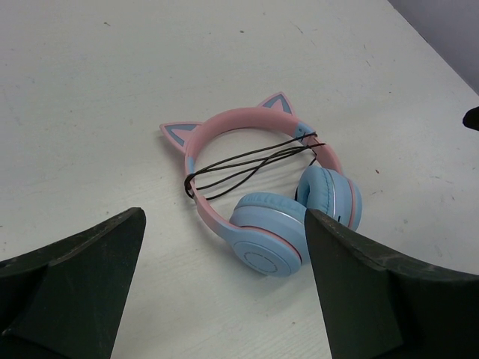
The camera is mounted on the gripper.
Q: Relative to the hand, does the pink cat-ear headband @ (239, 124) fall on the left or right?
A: Right, judging by the image.
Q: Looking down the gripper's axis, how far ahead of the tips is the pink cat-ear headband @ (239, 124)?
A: 0.212 m forward.
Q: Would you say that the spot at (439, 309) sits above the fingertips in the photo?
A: No.
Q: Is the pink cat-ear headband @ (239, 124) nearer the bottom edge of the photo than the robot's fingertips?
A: No.
